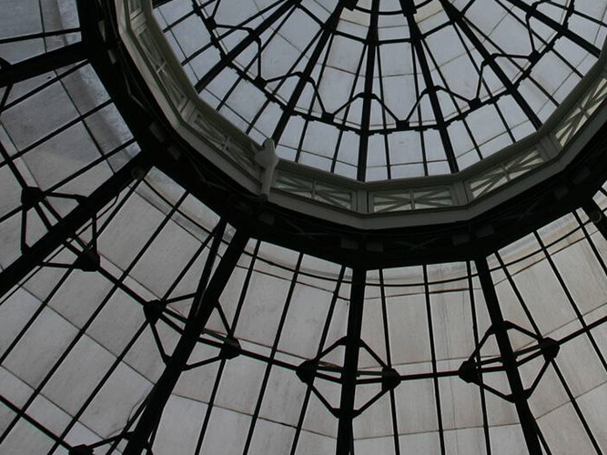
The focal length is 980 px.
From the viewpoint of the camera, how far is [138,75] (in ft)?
61.2

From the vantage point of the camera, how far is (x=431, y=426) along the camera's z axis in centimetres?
2114

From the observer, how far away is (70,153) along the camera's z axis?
756 inches

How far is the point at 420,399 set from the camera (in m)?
21.1

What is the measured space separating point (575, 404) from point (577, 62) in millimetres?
7240

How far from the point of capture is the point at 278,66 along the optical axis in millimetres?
20546

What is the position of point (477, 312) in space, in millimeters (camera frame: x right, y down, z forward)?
(3688, 1820, 20662)

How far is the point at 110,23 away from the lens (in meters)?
17.9

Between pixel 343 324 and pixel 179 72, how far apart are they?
20.4 ft

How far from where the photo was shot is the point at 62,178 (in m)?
19.4

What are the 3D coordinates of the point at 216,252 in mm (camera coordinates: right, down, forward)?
(-1687, 494, 19866)

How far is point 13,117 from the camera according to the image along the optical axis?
18.5 meters

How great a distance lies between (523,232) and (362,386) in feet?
16.4

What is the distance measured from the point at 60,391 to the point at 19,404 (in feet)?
2.50

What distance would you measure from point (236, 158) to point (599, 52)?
7.65 meters

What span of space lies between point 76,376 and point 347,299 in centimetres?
558

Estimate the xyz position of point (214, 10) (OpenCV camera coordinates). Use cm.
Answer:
(-175, -434, 2016)

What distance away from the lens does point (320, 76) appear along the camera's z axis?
20.7 metres
